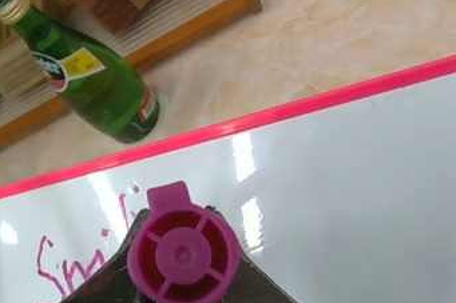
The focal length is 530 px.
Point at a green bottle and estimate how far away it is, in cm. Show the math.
Location: (91, 78)
Edge pixels: (53, 85), (97, 40)
Size in pixels = sqrt((97 - 53)**2 + (85 - 40)**2) = 63 px
Physical size ~ 5.5 cm
Distance from the camera = focal length * physical size / size in pixels = 530 * 5.5 / 63 = 46.3 cm
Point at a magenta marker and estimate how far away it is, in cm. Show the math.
Location: (183, 251)
Edge pixels: (138, 233), (237, 266)
Size in pixels = sqrt((237 - 138)**2 + (266 - 233)**2) = 104 px
Physical size ~ 1.7 cm
Distance from the camera = focal length * physical size / size in pixels = 530 * 1.7 / 104 = 8.7 cm
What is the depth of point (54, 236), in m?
0.25
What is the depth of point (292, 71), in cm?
47.6
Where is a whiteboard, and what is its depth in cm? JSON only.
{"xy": [443, 195], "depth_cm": 17.7}
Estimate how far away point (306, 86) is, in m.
0.46
